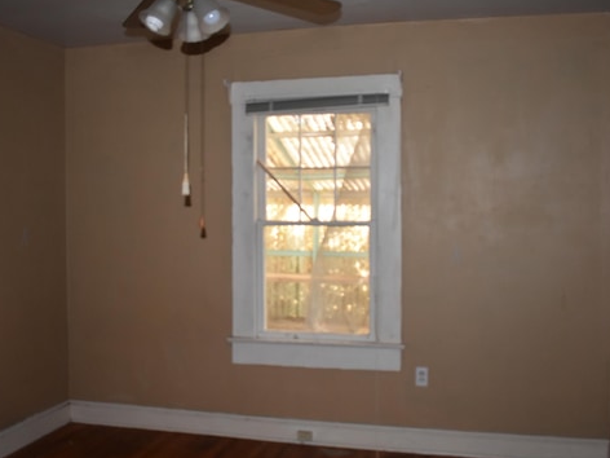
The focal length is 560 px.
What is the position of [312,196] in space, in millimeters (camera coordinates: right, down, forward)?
(46, -209, 3556)

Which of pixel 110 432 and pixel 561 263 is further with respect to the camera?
pixel 110 432

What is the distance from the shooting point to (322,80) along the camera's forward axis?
3.47 meters

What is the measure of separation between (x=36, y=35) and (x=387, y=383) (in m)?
3.11

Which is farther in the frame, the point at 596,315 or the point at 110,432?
the point at 110,432

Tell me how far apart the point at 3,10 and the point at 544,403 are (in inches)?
149

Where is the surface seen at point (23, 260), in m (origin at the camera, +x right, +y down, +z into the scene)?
(-1.78, 0.20, 3.58)

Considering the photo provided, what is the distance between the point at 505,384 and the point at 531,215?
1.00m

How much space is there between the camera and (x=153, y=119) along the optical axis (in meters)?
3.78

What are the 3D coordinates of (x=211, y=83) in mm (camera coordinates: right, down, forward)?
(-611, -950, 3668)

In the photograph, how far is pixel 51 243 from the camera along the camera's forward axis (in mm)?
3805

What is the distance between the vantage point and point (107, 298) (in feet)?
12.8

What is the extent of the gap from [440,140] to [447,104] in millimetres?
218

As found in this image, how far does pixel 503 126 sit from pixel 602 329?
128cm

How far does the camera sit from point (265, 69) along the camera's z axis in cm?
357

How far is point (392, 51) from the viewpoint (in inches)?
133

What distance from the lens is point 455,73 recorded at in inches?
130

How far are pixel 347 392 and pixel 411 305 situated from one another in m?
0.68

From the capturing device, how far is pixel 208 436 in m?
3.68

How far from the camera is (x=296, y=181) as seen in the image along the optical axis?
3.57 meters
